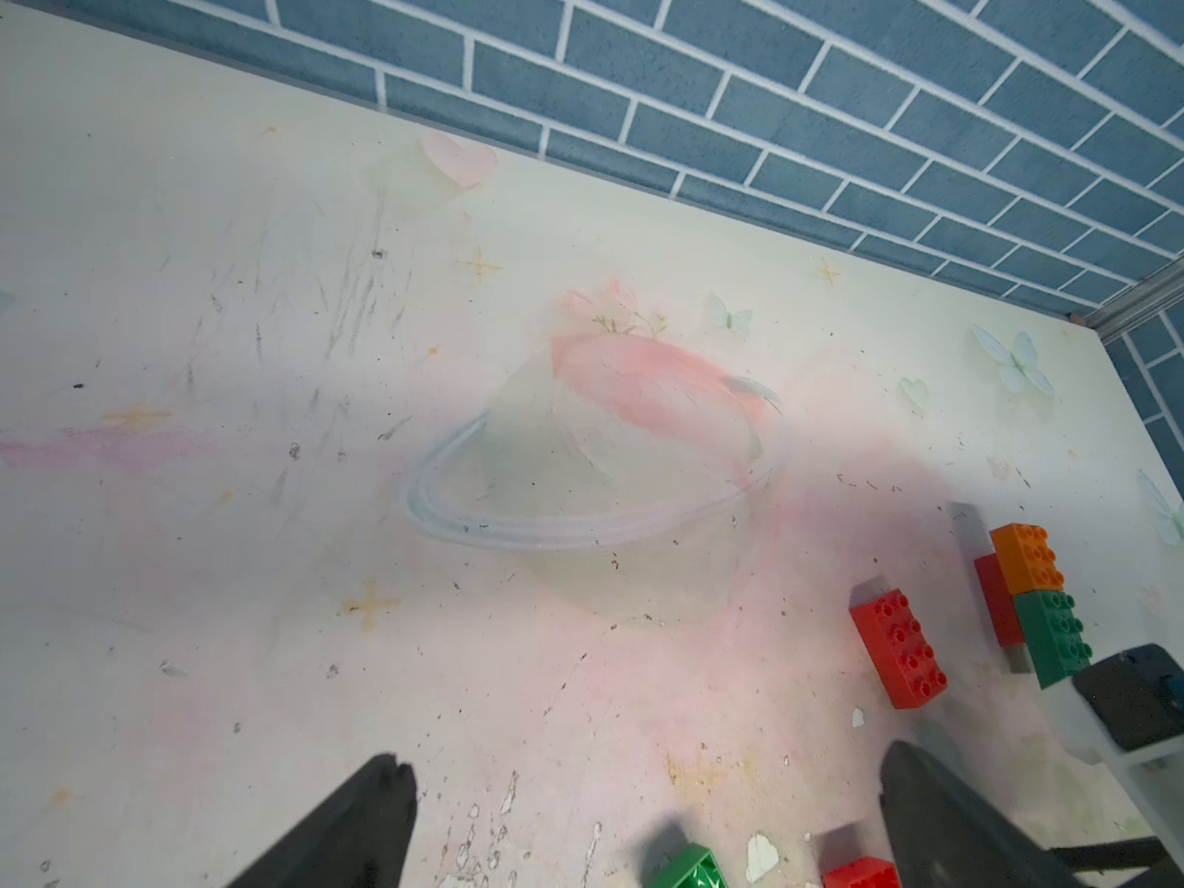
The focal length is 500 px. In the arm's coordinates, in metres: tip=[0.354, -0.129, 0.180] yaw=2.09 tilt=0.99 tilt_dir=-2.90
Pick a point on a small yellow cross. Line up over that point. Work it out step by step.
Small yellow cross: pixel (374, 602)
Spot straight below the gripper: (512, 749)
Gap right in the picture ≈ -0.071 m
Gap up in the picture ≈ 0.058 m
Picture right, in the arm's axes = (cos(yaw), sin(yaw)) = (cos(2.09), sin(2.09)) = (-0.496, 0.868)
Picture up, in the arm's axes = (-sin(yaw), cos(yaw)) = (-0.868, -0.496)
Move = gap right × picture right + gap up × picture up = -0.071 × (-0.496, 0.868) + 0.058 × (-0.868, -0.496) = (-0.015, -0.090) m
Goal = tip + move = (0.354, -0.129) + (-0.015, -0.090) = (0.339, -0.219) m
Distance to move = √((-0.015)² + (-0.090)²) = 0.091 m
Lined up to begin with (within 0.02 m)? 0.091 ≥ 0.02, so no
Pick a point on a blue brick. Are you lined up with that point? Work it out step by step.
Blue brick: pixel (615, 53)
Spot straight below the gripper: (512, 749)
Gap right in the picture ≈ 0.014 m
Gap up in the picture ≈ 0.418 m
Picture right, in the arm's axes = (cos(yaw), sin(yaw)) = (cos(2.09), sin(2.09)) = (-0.496, 0.868)
Picture up, in the arm's axes = (-sin(yaw), cos(yaw)) = (-0.868, -0.496)
Move = gap right × picture right + gap up × picture up = 0.014 × (-0.496, 0.868) + 0.418 × (-0.868, -0.496) = (-0.370, -0.195) m
Goal = tip + move = (0.354, -0.129) + (-0.370, -0.195) = (-0.016, -0.324) m
Distance to move = √((-0.370)² + (-0.195)²) = 0.418 m
Lined up (within 0.02 m)? 0.418 ≥ 0.02, so no
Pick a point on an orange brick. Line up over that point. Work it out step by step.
Orange brick: pixel (1020, 541)
Spot straight below the gripper: (512, 749)
Gap right in the picture ≈ 0.347 m
Gap up in the picture ≈ 0.124 m
Picture right, in the arm's axes = (cos(yaw), sin(yaw)) = (cos(2.09), sin(2.09)) = (-0.496, 0.868)
Picture up, in the arm's axes = (-sin(yaw), cos(yaw)) = (-0.868, -0.496)
Move = gap right × picture right + gap up × picture up = 0.347 × (-0.496, 0.868) + 0.124 × (-0.868, -0.496) = (-0.280, 0.240) m
Goal = tip + move = (0.354, -0.129) + (-0.280, 0.240) = (0.074, 0.111) m
Distance to move = √((-0.280)² + 0.240²) = 0.369 m
Lined up to begin with (within 0.02 m)? 0.369 ≥ 0.02, so no
